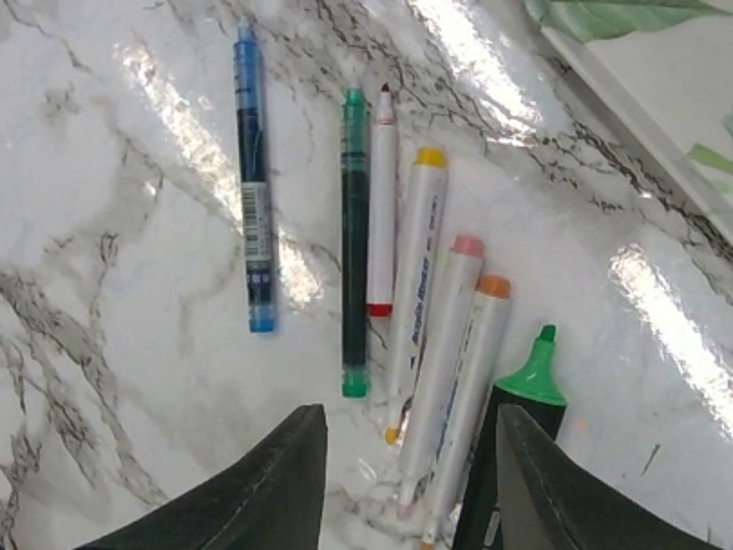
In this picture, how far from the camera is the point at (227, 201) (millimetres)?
291
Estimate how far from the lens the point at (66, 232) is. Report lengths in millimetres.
308
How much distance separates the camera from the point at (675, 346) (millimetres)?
249
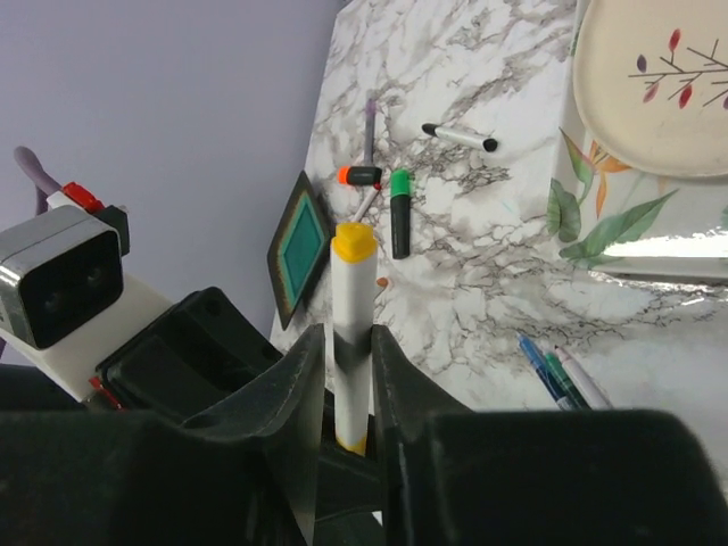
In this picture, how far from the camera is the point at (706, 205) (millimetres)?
249
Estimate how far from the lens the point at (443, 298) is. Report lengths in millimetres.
446
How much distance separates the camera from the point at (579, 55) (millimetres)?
325
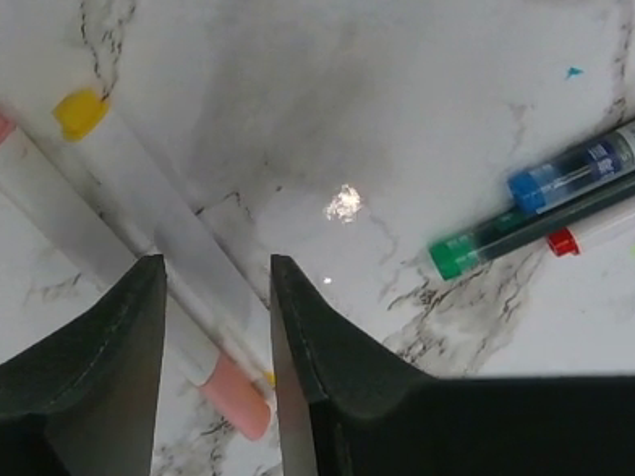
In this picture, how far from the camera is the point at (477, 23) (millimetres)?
146
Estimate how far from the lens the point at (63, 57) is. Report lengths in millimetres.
132
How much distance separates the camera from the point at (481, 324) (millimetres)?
200
